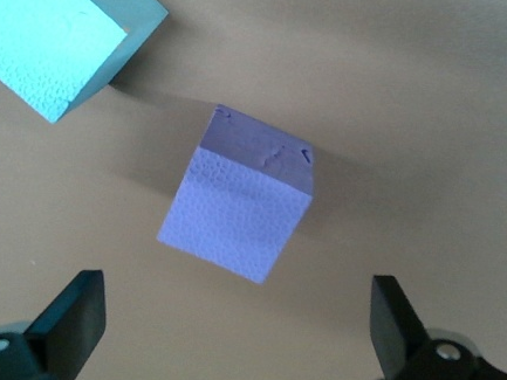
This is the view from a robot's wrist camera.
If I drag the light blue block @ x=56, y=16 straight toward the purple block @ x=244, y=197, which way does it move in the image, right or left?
Right.
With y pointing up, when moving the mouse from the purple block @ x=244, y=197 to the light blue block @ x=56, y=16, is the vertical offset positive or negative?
Positive.
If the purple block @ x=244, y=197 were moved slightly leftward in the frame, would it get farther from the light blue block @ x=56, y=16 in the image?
No.
